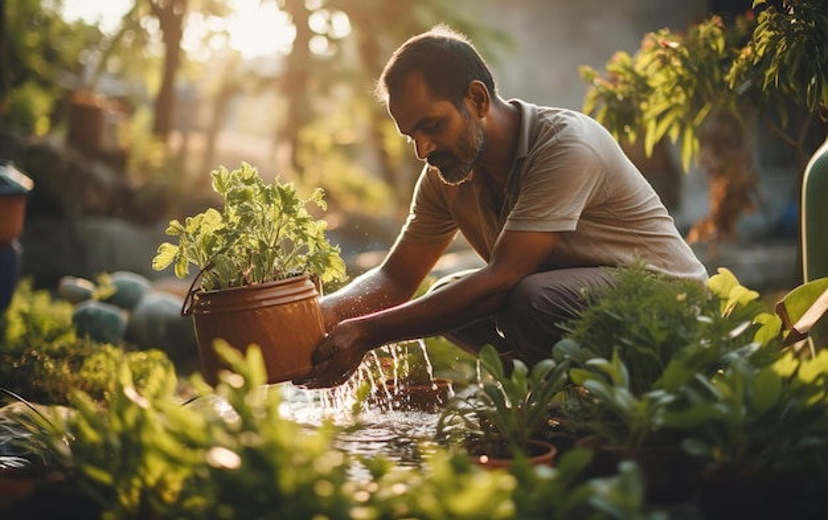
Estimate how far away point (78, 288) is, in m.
7.176
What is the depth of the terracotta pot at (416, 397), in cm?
411.7
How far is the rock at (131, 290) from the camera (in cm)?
700.8
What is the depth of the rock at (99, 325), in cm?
618.8
